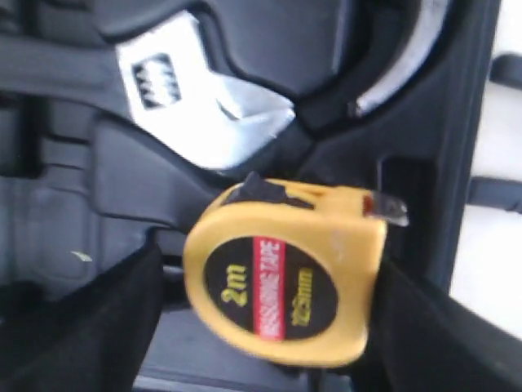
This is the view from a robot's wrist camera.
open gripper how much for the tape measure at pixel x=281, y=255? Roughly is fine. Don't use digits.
five centimetres
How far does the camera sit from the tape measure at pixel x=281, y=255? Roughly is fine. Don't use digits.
eleven centimetres
